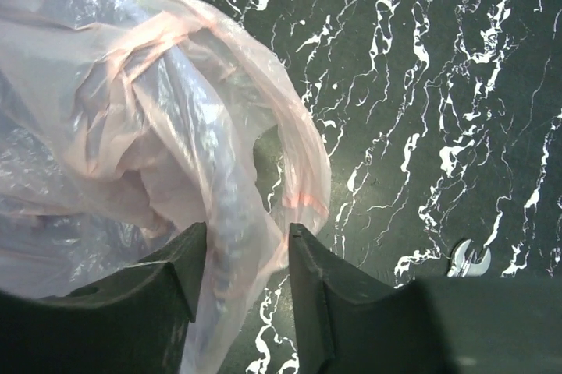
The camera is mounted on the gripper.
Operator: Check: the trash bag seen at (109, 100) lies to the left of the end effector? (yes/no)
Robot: yes
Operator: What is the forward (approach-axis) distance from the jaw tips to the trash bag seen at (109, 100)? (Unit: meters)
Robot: roughly 0.052 meters
